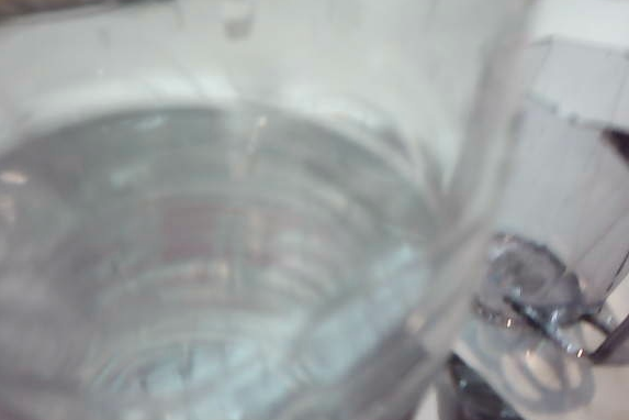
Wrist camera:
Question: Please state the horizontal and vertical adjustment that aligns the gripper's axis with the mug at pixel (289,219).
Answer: To center the mug at pixel (289,219) on the tool axis, the gripper moves 0.9 cm to the right and 7.6 cm down.

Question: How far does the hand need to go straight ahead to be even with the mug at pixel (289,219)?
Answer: Approximately 15.5 cm.

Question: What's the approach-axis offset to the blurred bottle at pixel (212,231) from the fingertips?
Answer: I'd say 14.3 cm.

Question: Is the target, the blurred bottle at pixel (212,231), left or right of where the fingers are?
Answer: Left, as far as I can tell.

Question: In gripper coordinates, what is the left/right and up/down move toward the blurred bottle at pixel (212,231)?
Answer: Move 3.1 cm to the left and 7.5 cm down.

